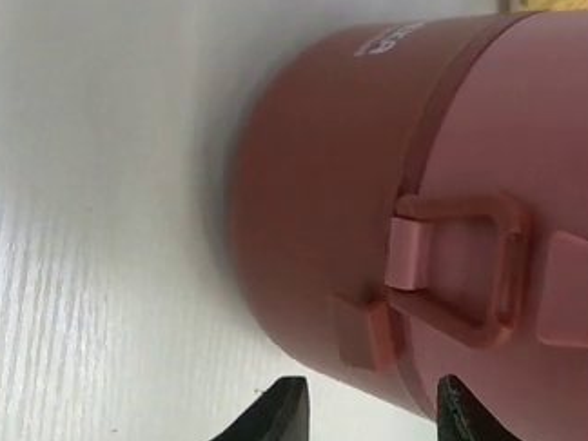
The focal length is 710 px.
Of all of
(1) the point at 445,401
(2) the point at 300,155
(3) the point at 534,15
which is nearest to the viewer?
(1) the point at 445,401

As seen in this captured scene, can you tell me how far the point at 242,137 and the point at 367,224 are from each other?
0.08 metres

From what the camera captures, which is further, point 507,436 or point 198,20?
point 198,20

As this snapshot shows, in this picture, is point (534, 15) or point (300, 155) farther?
point (300, 155)

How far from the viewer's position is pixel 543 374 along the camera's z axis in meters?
0.17

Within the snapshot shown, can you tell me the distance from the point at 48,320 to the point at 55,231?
2.9cm

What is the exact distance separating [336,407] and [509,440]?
0.770ft

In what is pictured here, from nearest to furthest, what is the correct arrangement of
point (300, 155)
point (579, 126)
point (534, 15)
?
1. point (579, 126)
2. point (534, 15)
3. point (300, 155)

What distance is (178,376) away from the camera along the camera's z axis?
0.27 metres

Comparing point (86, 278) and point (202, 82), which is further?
point (202, 82)

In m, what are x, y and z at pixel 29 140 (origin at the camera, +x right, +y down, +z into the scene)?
(-0.078, -0.023, 0.224)

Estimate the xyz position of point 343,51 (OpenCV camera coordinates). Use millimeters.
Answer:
(18, -58, 255)

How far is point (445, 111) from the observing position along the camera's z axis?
198 mm

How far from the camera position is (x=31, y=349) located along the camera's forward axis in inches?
9.08

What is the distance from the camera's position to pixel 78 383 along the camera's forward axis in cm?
24.3

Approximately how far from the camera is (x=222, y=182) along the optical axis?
0.887ft

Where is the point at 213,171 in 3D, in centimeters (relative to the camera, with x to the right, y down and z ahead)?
(-2.9, -1.7, 26.8)

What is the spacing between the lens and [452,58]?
21.0cm

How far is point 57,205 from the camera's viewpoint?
231mm

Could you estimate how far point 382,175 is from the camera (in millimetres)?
207

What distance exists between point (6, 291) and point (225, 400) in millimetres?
99

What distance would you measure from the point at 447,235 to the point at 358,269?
35 mm

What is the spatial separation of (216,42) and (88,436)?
0.14 meters
